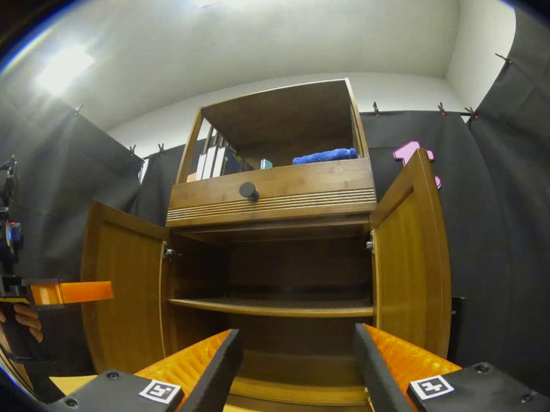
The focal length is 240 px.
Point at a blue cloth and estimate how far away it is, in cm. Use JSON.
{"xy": [339, 153], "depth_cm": 65.3}
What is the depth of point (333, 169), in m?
0.608
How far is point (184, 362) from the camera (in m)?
0.095
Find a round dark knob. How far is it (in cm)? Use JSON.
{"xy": [248, 190], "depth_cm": 61.5}
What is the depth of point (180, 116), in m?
1.637
